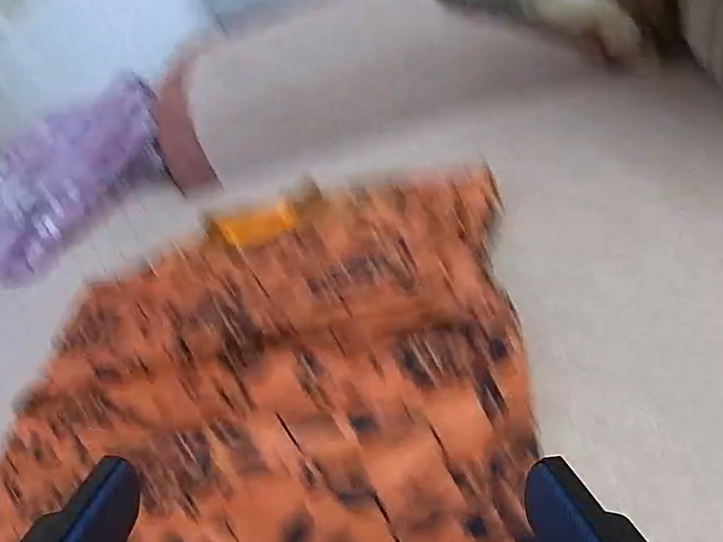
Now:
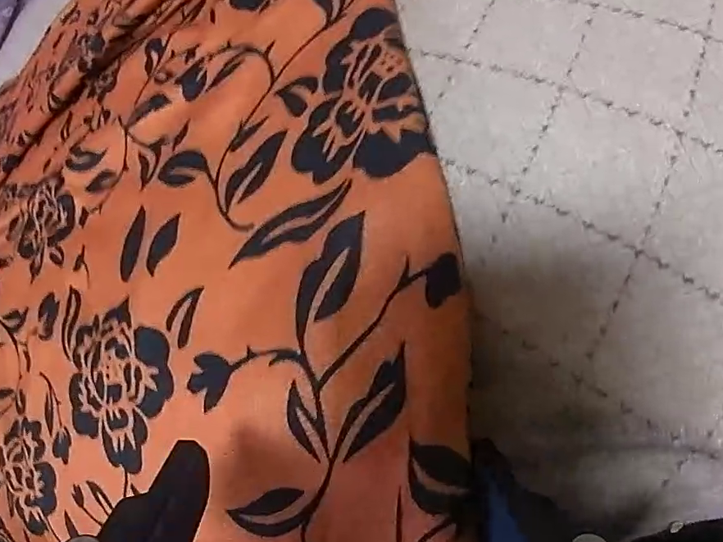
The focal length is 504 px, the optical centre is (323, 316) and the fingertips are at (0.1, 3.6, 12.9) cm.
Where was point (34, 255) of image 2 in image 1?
[154, 490]
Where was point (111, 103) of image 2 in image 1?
[262, 396]
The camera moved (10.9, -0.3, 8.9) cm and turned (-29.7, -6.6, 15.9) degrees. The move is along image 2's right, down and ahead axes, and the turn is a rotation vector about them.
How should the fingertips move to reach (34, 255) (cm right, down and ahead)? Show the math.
Match in image 1: (154, 490)
Lens distortion: too large to triangulate
Depth ≈ 26.0 cm
Right of the camera ≈ -17.0 cm
Down from the camera ≈ -3.6 cm
Offset = (right, down, depth) − fingertips = (-17.0, -3.6, 26.0) − (0.1, 3.6, 12.9) = (-17.1, -7.2, 13.1) cm
Would closing now pinch that exact spot? no
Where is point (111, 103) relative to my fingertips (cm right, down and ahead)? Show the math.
Match in image 1: (262, 396)
Lens distortion: too large to triangulate
Depth ≈ 25.1 cm
Right of the camera ≈ -12.1 cm
Down from the camera ≈ -12.2 cm
Offset = (right, down, depth) − fingertips = (-12.1, -12.2, 25.1) − (0.1, 3.6, 12.9) = (-12.2, -15.8, 12.2) cm
Would closing now pinch that exact spot? no
